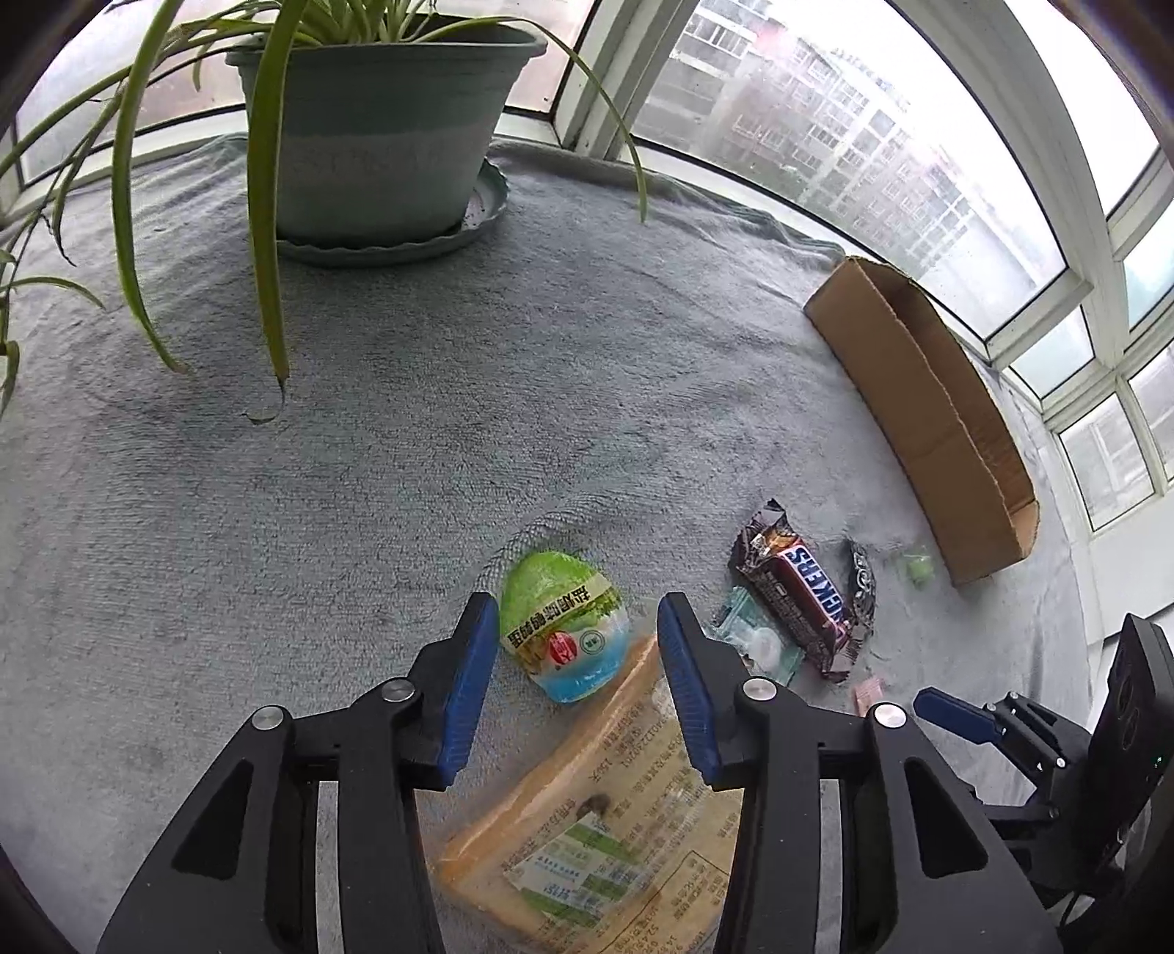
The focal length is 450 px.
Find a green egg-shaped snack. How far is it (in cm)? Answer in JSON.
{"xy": [566, 624], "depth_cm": 11.9}
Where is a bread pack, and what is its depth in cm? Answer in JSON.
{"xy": [610, 808], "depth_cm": 9.3}
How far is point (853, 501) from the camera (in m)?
0.22
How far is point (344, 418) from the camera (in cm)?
14.9
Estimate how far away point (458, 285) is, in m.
0.20
